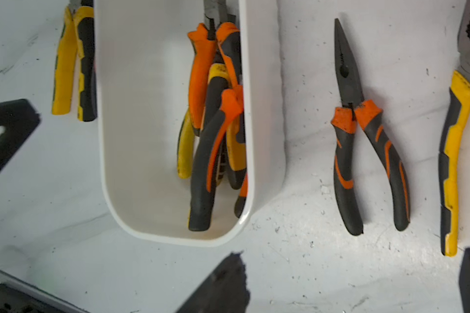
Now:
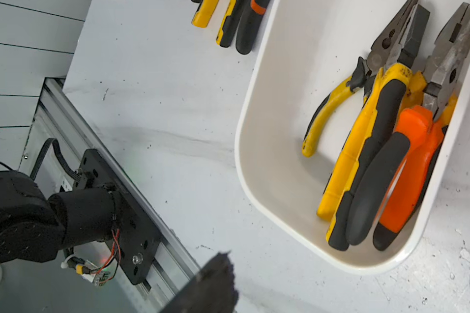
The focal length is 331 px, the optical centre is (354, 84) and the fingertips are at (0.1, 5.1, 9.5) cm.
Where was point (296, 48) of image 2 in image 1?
[141, 89]
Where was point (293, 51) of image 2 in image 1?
[138, 92]
